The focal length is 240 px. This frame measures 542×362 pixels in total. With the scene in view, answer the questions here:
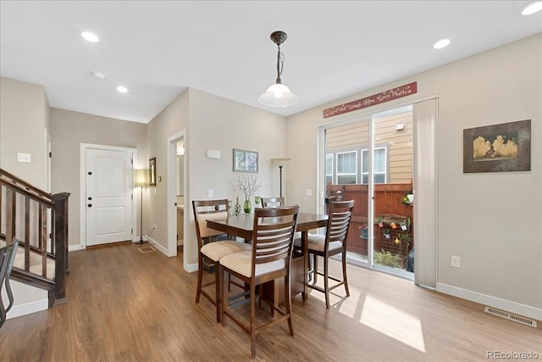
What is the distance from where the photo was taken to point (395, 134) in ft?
11.4

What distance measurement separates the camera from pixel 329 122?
13.4 ft

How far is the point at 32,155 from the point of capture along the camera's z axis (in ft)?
10.8

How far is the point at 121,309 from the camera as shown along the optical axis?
2422 mm

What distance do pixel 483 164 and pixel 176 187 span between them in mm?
4410

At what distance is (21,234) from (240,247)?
329 cm

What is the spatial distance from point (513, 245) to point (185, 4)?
3776mm

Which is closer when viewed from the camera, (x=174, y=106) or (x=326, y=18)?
(x=326, y=18)

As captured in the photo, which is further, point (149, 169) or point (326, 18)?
point (149, 169)

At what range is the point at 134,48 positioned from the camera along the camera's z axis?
250cm

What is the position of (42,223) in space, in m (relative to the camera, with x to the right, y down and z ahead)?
(-2.43, 0.45, 2.50)

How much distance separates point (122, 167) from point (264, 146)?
127 inches

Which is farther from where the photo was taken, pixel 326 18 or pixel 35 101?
pixel 35 101

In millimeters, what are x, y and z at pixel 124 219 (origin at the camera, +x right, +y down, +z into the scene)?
(-3216, 853, 5145)

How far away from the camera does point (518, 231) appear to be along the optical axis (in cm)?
234

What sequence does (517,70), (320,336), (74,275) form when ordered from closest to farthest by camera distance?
(320,336) → (517,70) → (74,275)

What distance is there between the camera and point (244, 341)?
1.93 meters

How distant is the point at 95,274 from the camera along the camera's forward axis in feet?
11.0

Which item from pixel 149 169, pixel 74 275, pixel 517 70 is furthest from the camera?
pixel 149 169

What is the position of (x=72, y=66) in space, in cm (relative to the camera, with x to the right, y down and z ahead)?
(-244, -141, 289)

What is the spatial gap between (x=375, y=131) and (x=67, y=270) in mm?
4969

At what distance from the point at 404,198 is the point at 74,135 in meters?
6.01

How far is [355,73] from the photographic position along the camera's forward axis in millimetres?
3055
